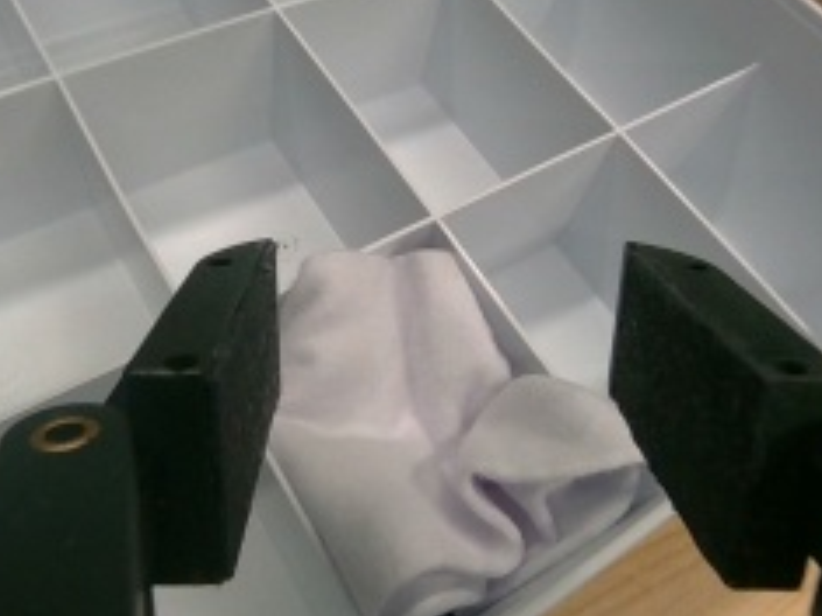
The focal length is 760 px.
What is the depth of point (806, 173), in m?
0.23
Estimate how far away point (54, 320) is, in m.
0.21
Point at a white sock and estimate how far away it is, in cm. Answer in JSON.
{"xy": [431, 418], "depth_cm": 16.0}
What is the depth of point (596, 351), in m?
0.23
